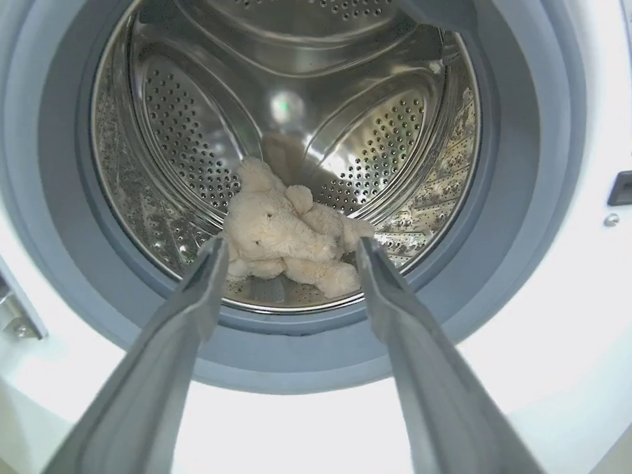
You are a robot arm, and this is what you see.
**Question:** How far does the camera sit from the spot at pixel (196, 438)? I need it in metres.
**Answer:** It's roughly 0.289 m from the lens.

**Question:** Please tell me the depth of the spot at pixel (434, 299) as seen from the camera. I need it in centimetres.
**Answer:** 26.6 cm, roughly.

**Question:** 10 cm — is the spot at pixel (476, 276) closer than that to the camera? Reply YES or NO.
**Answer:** NO

